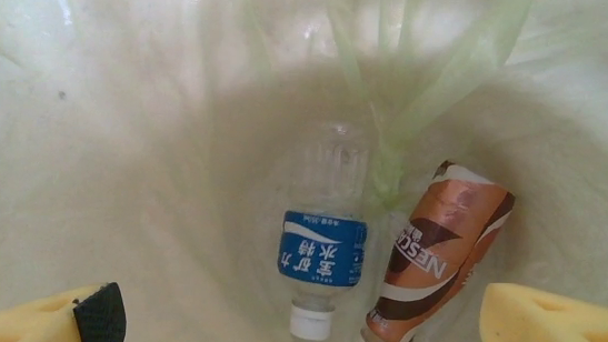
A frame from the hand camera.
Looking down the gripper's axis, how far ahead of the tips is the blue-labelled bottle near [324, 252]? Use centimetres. 17.1 cm
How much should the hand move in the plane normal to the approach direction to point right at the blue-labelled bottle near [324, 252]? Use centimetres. 1.7 cm right / 13.0 cm down
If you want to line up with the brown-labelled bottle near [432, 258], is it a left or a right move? right
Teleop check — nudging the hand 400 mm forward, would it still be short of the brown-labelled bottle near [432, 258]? no
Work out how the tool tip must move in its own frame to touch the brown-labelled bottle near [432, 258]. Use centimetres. 9.1 cm right / 13.0 cm down / 16.4 cm forward
